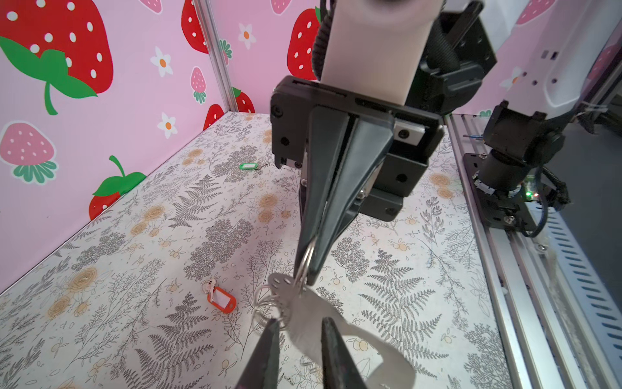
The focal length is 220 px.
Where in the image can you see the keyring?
(309, 320)

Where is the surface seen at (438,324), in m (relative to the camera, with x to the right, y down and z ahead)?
(0.171, 0.141, 0.271)

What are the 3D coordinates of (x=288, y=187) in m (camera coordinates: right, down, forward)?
(-0.030, -0.034, 0.474)

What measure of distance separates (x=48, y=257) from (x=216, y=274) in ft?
1.13

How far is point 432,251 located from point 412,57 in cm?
31.4

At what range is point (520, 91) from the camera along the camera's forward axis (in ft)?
1.00

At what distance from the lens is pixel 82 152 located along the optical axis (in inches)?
17.82

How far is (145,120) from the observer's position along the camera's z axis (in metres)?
0.56

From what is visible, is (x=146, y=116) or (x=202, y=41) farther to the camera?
(x=202, y=41)

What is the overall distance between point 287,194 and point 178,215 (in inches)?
8.84

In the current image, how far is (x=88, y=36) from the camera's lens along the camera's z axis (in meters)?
0.44

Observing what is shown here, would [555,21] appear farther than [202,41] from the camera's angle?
No

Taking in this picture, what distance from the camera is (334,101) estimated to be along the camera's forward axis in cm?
11.9

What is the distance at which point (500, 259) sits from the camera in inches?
12.69

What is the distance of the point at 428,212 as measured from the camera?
0.40 meters

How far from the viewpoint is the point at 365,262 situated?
13.29 inches

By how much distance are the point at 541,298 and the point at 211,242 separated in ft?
1.60

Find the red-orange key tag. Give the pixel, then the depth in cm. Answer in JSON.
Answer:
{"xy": [221, 300], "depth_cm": 31.2}

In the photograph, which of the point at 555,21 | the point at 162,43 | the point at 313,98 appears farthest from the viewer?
the point at 162,43
